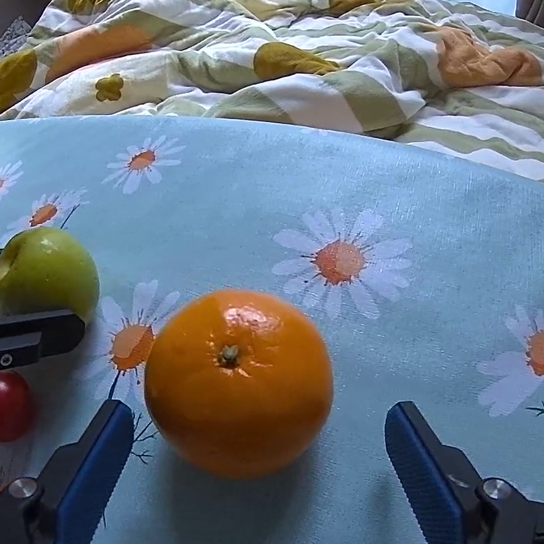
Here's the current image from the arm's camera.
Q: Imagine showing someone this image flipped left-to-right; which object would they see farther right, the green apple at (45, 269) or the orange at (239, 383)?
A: the green apple
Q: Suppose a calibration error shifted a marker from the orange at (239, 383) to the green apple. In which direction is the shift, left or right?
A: left
